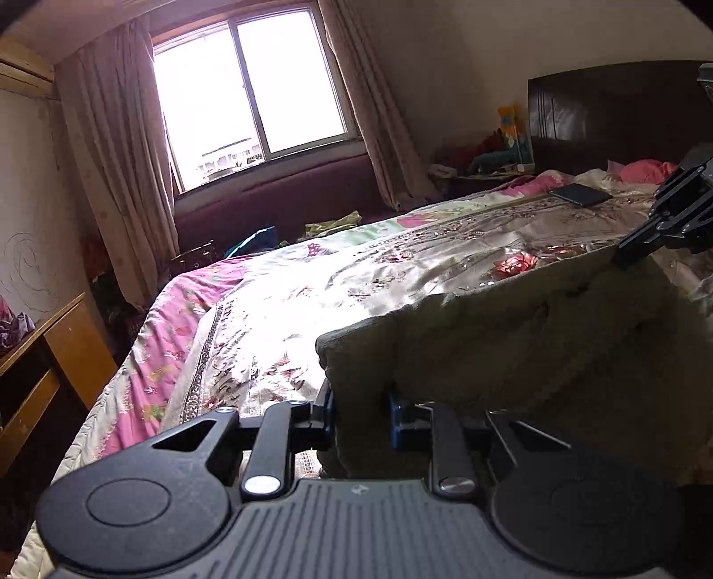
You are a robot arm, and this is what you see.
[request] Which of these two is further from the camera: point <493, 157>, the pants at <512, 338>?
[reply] point <493, 157>
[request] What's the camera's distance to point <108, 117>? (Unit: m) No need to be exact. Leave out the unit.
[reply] 1.5
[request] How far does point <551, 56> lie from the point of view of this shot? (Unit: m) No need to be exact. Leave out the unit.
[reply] 1.2
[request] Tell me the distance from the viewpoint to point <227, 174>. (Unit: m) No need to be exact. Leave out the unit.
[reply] 2.0
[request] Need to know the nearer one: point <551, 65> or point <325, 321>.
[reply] point <325, 321>
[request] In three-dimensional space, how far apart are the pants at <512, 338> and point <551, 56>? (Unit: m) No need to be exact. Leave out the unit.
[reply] 2.0
